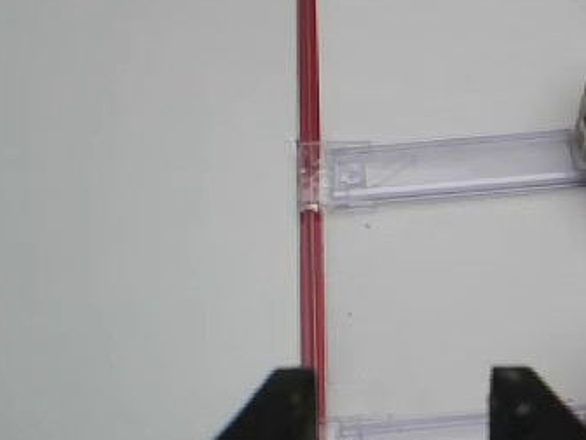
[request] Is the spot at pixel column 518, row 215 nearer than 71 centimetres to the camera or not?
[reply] yes
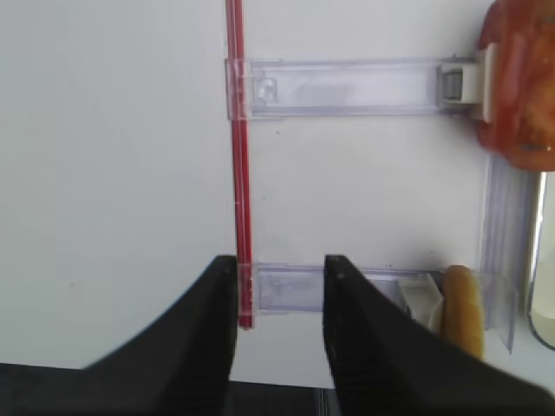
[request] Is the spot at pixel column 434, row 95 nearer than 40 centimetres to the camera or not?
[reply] yes
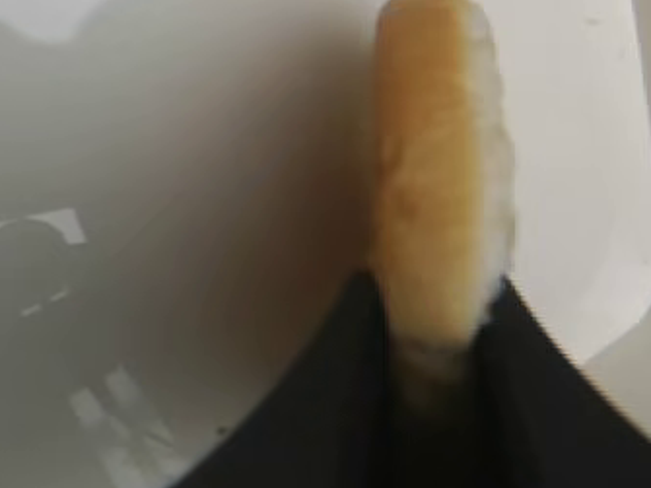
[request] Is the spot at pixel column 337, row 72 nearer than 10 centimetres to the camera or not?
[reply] no
